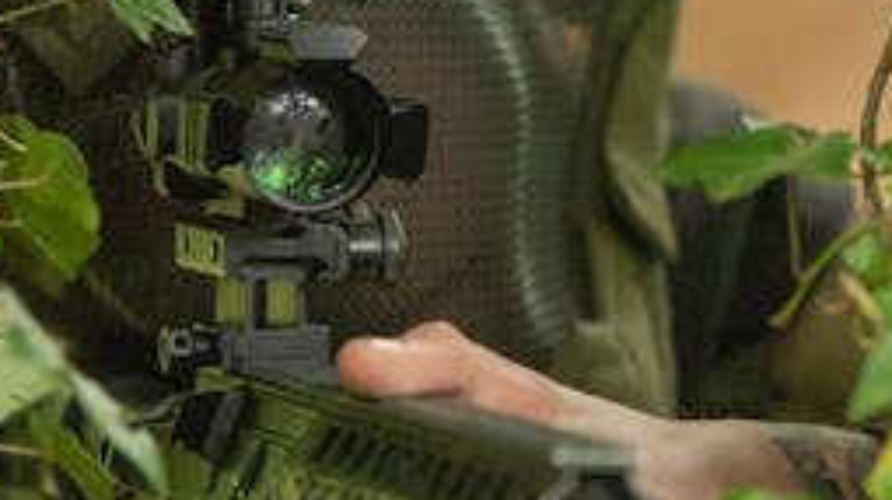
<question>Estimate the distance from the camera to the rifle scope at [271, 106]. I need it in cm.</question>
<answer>211</answer>
